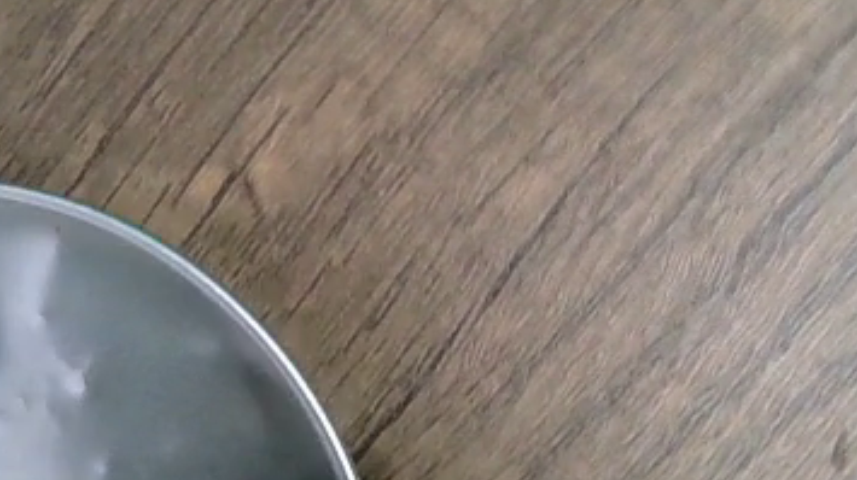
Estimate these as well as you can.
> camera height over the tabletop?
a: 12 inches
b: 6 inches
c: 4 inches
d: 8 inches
c: 4 inches
